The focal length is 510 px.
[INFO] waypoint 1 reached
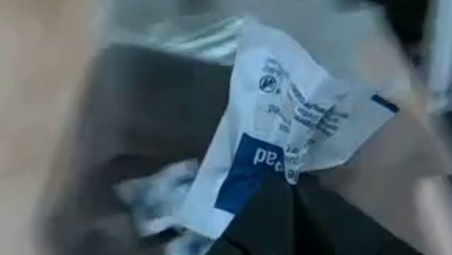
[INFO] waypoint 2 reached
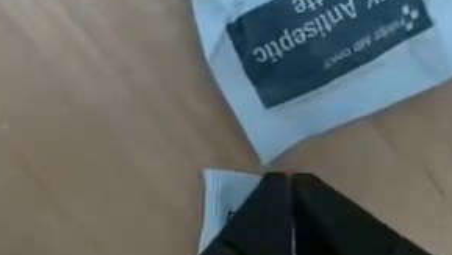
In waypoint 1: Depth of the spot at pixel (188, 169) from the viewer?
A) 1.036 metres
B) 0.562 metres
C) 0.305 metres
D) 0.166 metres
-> C
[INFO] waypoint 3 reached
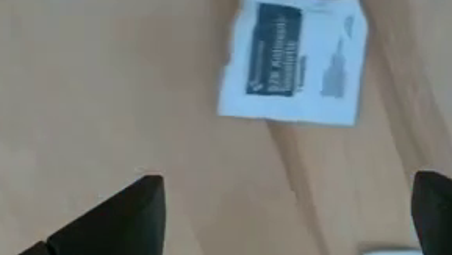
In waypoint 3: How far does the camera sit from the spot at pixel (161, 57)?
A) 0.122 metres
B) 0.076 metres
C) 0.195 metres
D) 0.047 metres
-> C
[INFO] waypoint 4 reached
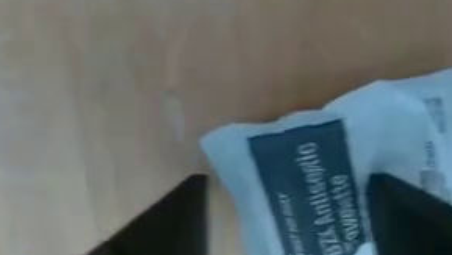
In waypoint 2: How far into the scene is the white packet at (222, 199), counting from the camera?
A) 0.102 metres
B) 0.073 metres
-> A
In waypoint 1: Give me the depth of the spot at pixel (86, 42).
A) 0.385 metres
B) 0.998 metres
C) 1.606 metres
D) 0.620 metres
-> A
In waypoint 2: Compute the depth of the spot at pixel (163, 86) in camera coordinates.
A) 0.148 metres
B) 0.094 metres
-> B
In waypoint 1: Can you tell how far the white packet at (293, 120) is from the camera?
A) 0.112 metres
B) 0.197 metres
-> A
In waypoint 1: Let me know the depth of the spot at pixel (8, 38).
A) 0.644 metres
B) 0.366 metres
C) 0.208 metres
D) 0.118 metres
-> B
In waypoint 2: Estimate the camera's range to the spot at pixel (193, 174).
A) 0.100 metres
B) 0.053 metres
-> A
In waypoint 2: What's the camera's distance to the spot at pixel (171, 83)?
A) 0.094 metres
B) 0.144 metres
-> A
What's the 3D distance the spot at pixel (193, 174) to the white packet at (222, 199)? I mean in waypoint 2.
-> 0.008 metres.
